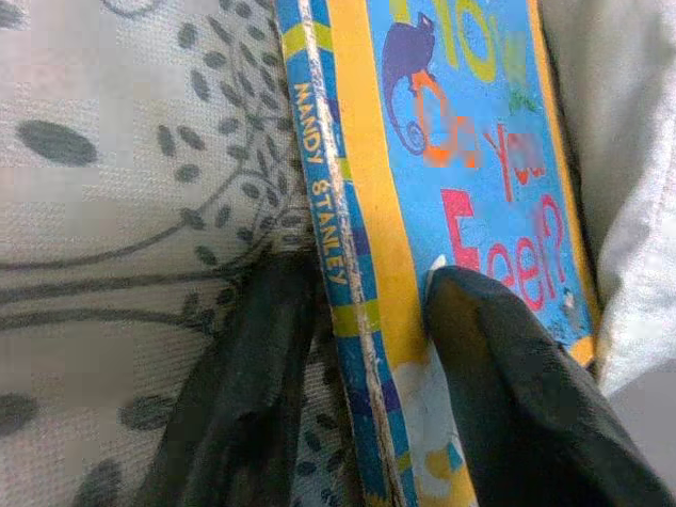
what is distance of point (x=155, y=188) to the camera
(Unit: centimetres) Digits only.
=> 7.6
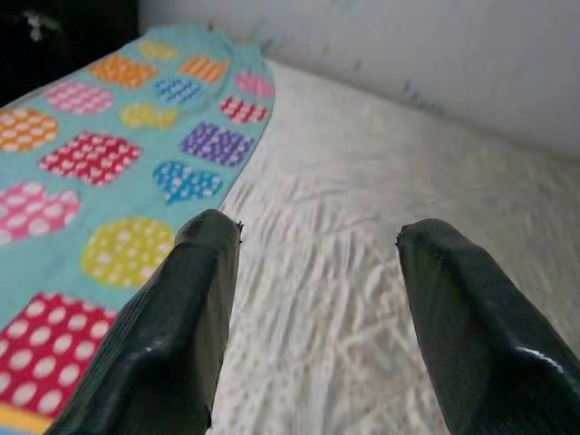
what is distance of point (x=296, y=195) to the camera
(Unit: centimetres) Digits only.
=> 75.9
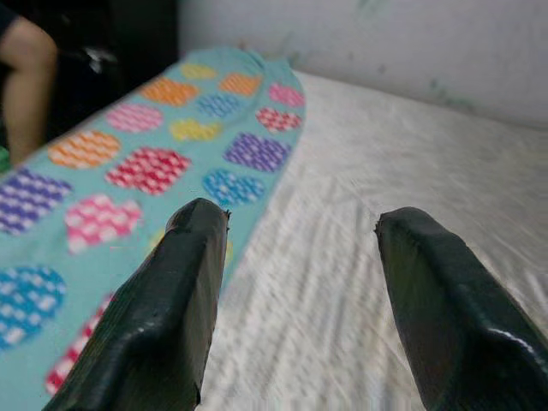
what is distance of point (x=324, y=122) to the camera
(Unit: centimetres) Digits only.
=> 101.4
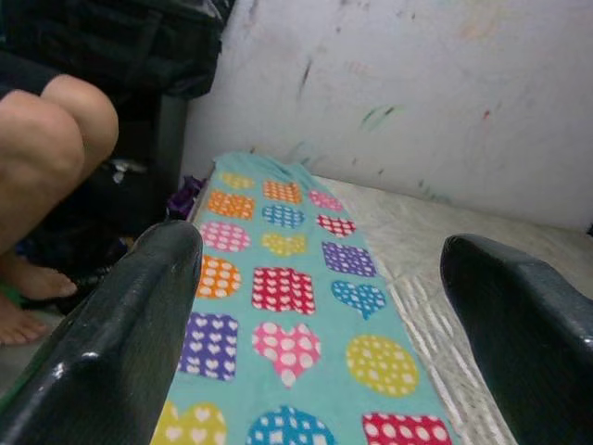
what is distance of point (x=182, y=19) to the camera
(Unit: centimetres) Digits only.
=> 95.3
